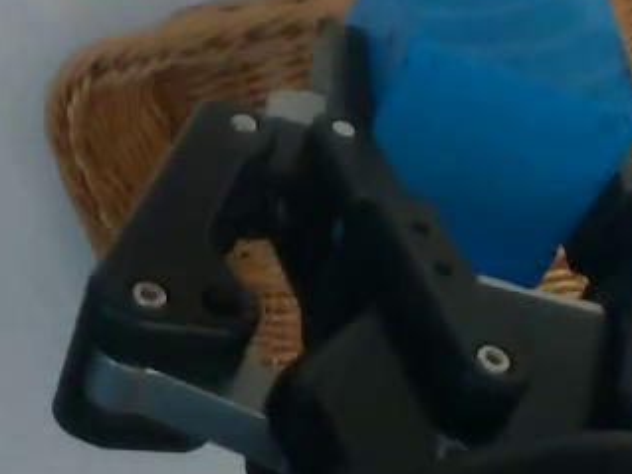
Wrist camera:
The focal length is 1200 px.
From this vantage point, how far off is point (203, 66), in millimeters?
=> It's roughly 450 millimeters from the lens.
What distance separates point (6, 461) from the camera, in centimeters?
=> Point (6, 461) sits about 60.5 centimeters away.
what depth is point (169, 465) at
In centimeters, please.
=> I'd say 60.9 centimeters.
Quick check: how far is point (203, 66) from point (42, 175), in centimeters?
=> About 9.4 centimeters apart.
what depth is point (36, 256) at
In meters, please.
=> Its depth is about 0.525 meters.
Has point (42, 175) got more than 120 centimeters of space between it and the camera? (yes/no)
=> No
